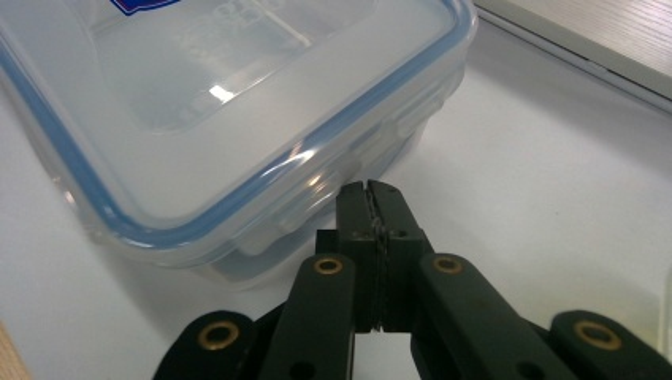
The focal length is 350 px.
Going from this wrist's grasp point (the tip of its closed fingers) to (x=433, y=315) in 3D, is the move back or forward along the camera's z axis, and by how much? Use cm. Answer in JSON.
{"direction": "back", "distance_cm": 5.0}

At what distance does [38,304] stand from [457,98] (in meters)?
0.209

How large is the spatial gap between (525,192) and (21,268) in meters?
0.219

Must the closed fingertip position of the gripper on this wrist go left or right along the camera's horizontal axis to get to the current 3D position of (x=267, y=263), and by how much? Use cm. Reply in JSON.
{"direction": "left", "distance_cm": 3.5}

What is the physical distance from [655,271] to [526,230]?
1.93 inches

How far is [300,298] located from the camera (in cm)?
6.2

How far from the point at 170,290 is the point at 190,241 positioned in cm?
6.1

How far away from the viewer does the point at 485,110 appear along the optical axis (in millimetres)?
174

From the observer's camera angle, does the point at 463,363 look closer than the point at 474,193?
Yes

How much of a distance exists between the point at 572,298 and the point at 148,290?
6.60 inches

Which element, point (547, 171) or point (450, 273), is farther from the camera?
point (547, 171)

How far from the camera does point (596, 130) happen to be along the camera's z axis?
6.54 inches

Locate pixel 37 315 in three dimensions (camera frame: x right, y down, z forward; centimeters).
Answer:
(-11.7, 4.9, 13.5)

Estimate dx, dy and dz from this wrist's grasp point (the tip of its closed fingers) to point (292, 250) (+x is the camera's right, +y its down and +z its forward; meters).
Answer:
(-0.026, 0.016, 0.026)

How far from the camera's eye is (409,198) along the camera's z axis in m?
0.153

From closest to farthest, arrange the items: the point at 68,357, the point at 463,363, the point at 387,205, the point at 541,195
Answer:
1. the point at 463,363
2. the point at 387,205
3. the point at 68,357
4. the point at 541,195

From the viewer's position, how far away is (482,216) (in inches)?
5.83

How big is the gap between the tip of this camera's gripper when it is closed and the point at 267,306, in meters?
0.054

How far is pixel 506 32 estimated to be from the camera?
0.198 m

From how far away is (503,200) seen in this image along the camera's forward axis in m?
0.151

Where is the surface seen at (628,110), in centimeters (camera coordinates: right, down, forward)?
(14.7, -4.1, 17.1)

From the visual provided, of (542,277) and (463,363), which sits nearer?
(463,363)

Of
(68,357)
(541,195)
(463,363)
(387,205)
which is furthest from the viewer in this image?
(541,195)

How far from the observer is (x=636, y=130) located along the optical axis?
16.6 cm

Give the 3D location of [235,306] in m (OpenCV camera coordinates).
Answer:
(-0.039, 0.045, 0.135)

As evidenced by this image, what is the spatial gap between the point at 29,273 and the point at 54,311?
0.022 m

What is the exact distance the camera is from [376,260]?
0.080m
